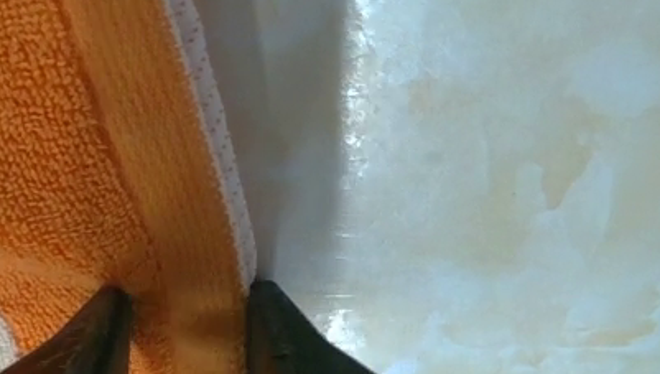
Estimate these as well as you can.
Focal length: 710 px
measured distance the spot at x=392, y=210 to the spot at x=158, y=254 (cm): 4
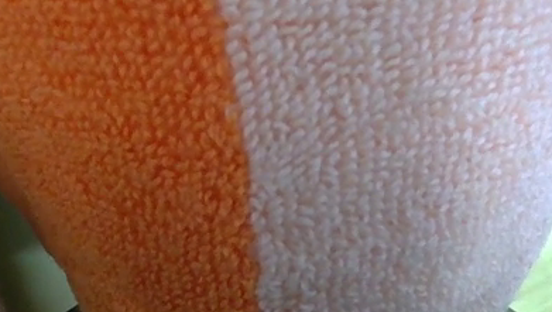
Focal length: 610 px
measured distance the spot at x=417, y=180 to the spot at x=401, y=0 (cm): 2
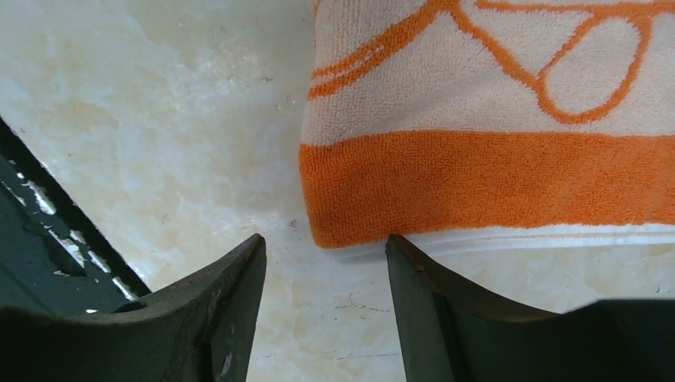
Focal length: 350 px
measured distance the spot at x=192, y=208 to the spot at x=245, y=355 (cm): 8
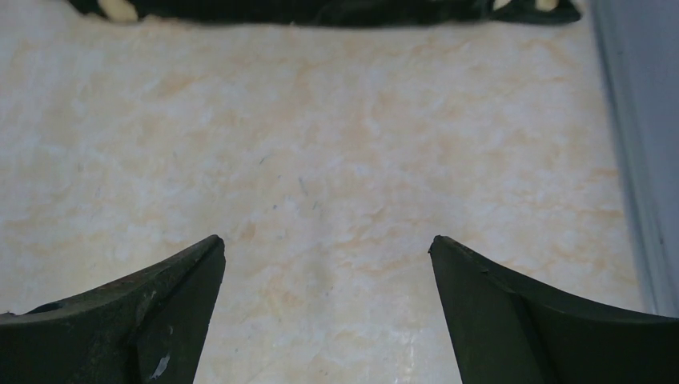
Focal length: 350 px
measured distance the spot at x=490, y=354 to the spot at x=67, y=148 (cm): 47
